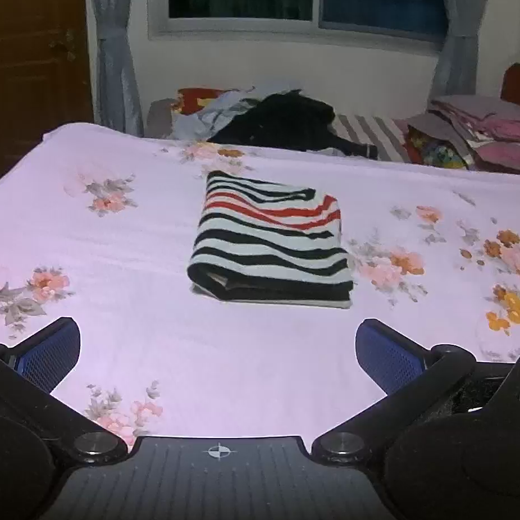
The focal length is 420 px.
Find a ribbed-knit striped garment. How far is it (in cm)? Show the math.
Location: (268, 241)
Opposite edges: (199, 231), (347, 259)
Span in pixels = sqrt((347 - 199)^2 + (259 - 231)^2) = 151 px
True span: about 20.7 cm
Depth = focal length * true span / span in pixels = 420 * 20.7 / 151 = 57.6 cm
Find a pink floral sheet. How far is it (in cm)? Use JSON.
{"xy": [492, 264], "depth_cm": 59.9}
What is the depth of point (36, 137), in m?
2.415
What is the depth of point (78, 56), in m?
2.144
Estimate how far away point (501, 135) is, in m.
1.268
